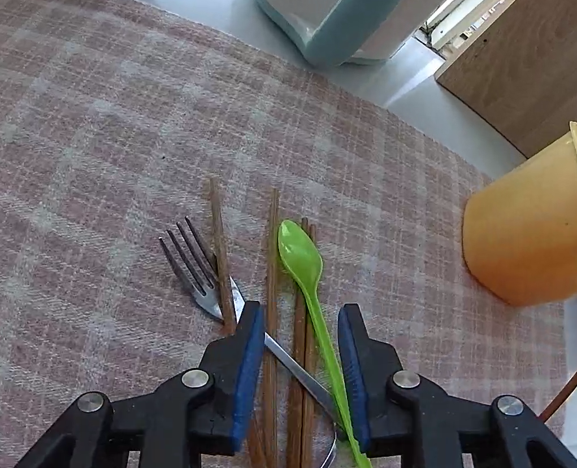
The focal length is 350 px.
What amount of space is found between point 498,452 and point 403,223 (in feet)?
0.691

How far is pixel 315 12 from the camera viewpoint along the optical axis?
23.0 centimetres

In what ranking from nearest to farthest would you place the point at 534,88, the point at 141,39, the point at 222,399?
the point at 222,399
the point at 141,39
the point at 534,88

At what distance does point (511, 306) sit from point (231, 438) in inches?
12.79

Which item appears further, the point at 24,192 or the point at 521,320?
the point at 521,320

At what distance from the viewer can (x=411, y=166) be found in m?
0.279

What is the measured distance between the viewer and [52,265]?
142 millimetres

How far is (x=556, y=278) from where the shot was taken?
21.5 cm

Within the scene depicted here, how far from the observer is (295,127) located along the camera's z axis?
23.7 centimetres

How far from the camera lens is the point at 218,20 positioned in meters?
0.245

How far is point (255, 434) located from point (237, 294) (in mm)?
74

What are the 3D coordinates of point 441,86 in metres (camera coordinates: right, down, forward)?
(0.188, -0.183, 0.373)

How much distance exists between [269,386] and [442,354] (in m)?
0.139

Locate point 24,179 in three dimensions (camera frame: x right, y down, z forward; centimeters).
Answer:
(-14.2, -2.8, 14.6)

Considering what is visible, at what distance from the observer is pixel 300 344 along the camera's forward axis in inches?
7.21

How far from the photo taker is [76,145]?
164 millimetres

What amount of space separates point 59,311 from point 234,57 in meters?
0.206

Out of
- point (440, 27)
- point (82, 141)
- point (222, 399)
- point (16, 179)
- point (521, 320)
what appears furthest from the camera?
point (440, 27)

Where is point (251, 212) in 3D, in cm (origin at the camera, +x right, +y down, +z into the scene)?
(-2.1, -1.2, 20.1)

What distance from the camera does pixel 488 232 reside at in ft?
0.832

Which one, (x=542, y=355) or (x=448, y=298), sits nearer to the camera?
(x=448, y=298)

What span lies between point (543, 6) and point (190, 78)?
38.3 centimetres

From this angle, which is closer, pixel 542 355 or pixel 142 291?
pixel 142 291
